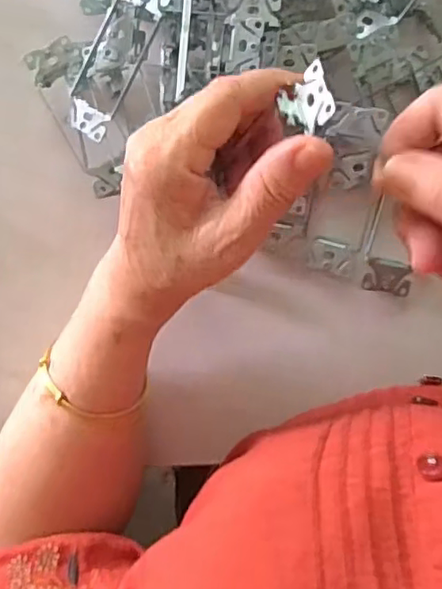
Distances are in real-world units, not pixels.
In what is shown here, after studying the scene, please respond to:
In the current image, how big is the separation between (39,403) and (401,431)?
0.20m

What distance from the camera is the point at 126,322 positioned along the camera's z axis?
31.6cm

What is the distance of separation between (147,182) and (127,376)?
12.6 centimetres

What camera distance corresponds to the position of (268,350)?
0.40 meters

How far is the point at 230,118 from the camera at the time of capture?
0.860 ft

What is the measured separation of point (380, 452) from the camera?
0.969 ft

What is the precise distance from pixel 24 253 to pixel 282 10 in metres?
0.25

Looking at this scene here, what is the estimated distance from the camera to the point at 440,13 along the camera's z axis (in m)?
0.34

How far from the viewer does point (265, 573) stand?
0.26m

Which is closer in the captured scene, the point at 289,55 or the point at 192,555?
the point at 192,555

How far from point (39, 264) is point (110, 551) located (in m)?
0.18

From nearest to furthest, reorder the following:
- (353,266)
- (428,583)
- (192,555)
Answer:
1. (428,583)
2. (192,555)
3. (353,266)

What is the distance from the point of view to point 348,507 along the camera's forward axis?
0.27 metres

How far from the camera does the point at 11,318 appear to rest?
418mm

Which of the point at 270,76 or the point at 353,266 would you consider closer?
the point at 270,76

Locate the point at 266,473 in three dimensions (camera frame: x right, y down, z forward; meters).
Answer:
(0.020, 0.079, 0.295)

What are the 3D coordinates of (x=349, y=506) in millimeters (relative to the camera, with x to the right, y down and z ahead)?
(52, 84, 271)

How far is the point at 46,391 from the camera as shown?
1.137 ft

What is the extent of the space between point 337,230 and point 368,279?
0.114 ft

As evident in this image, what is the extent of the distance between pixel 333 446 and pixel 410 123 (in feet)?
0.51

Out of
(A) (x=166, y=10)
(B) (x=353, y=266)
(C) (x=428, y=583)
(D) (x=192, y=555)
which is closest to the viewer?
(C) (x=428, y=583)

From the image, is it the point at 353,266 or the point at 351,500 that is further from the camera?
the point at 353,266

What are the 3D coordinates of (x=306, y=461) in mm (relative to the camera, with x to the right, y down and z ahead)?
(38, 73, 294)
